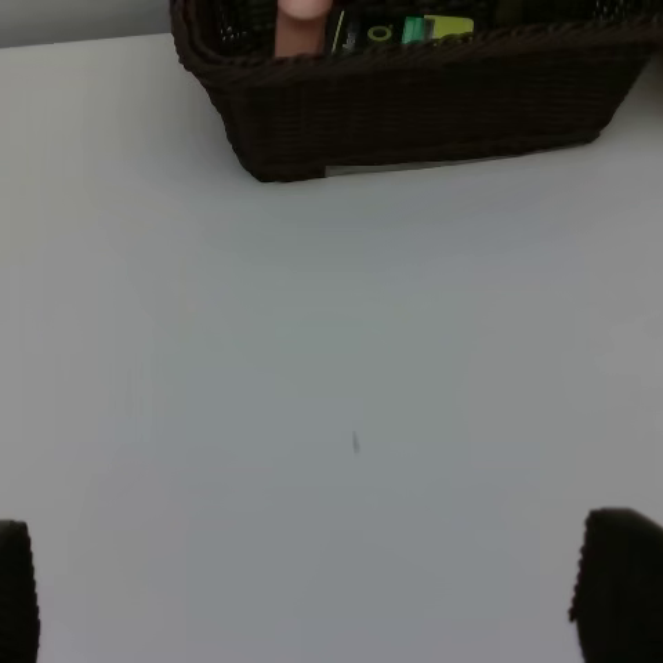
<question>Please report the left/right offset of the dark basket at pixel column 540, row 83 from the gripper. I need it in inches.</question>
<answer>5.9 inches right</answer>
<question>hand lined up w/ the pink bottle at pixel column 300, row 24 to within 1 inch?</question>
<answer>no</answer>
<question>How far does the arm still need to advance before the fingertips are even with the dark basket at pixel column 540, row 83? I need it in inches.</question>
<answer>15.9 inches</answer>
<question>How much approach distance remains between the fingertips and the pink bottle at pixel column 300, row 24? I need it in inches.</question>
<answer>16.7 inches</answer>
<question>End effector frame, image vertical: up or down toward the dark basket at pixel column 540, row 83?</question>
<answer>up</answer>
